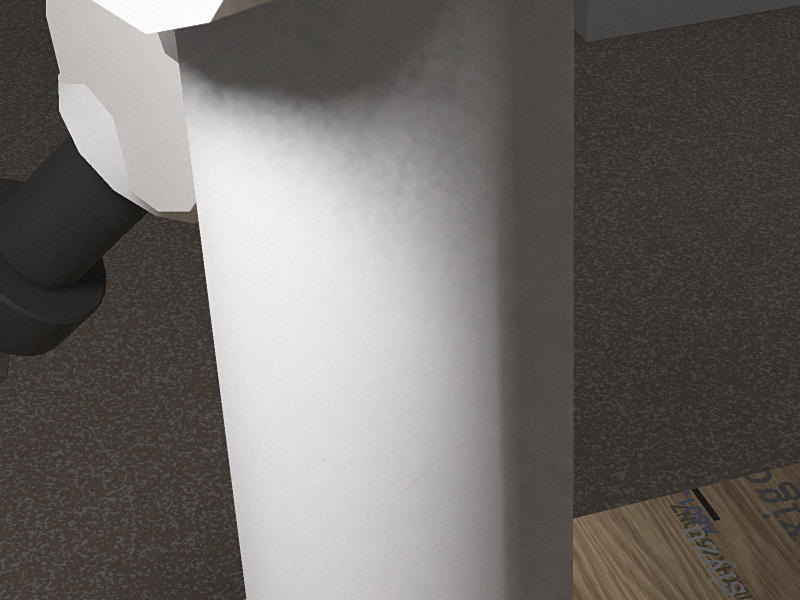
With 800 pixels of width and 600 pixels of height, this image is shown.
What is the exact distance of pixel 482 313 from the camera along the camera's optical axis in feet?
1.181

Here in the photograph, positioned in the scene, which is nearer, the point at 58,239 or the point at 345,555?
the point at 345,555

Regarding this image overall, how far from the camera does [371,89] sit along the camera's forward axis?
1.076ft

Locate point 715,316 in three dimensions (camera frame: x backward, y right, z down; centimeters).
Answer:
(-237.8, 41.8, 2.2)

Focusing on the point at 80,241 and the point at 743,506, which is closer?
the point at 80,241

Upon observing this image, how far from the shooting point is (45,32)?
3119mm

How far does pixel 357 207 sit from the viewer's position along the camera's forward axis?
34.2 cm

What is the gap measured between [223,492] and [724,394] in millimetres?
636

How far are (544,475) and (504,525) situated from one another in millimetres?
15

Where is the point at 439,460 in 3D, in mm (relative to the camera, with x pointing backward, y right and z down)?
(-375, 8, 34)

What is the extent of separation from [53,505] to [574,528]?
1.292 metres

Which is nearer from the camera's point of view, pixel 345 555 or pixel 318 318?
pixel 318 318

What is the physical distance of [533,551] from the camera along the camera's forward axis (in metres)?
0.404

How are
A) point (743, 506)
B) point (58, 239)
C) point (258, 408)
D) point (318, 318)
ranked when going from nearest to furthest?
point (318, 318) < point (258, 408) < point (58, 239) < point (743, 506)

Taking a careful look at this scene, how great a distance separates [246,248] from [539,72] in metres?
0.068

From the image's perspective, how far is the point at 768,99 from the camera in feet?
9.421

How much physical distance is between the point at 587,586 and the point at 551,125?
1.781 feet

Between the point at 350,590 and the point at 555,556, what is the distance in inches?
1.99

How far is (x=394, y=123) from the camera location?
1.087 ft

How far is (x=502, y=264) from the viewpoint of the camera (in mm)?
357

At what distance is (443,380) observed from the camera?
365 mm

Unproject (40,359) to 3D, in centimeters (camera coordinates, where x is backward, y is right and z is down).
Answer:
(-232.5, -46.6, 7.7)

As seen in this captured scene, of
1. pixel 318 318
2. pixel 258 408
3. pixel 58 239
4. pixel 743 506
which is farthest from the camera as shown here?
pixel 743 506
